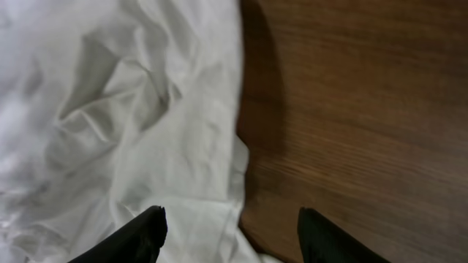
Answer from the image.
1. How far is the white cloth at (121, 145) displaced sideways from the gripper fingers?
112 millimeters to the left.
2. How far in front of the tool tip does the white cloth sit along the approach axis, ignoring sideways offset?
Approx. 138 millimeters.
